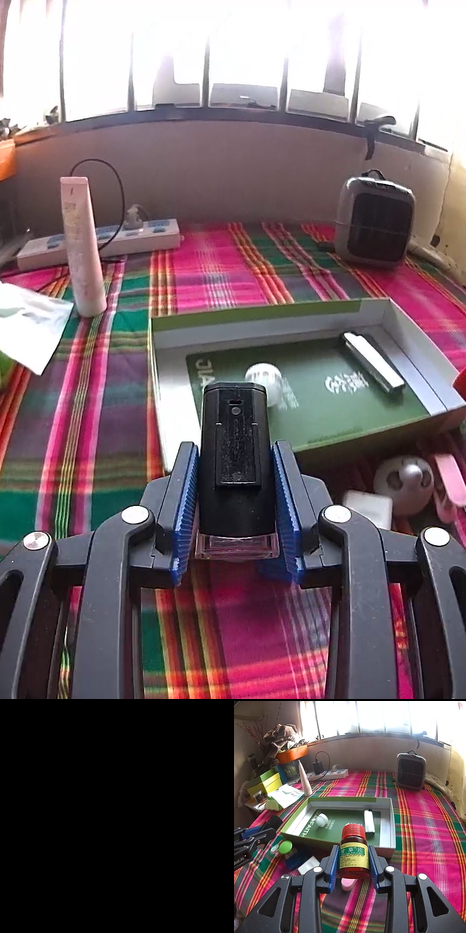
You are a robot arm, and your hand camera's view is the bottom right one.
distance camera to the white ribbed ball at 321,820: 25 centimeters
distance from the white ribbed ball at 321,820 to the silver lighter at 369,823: 11 centimeters
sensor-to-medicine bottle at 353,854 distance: 10 centimeters
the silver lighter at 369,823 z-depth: 24 centimeters
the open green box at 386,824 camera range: 24 centimeters
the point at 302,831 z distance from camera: 26 centimeters
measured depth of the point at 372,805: 29 centimeters
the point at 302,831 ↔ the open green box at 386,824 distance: 20 centimeters
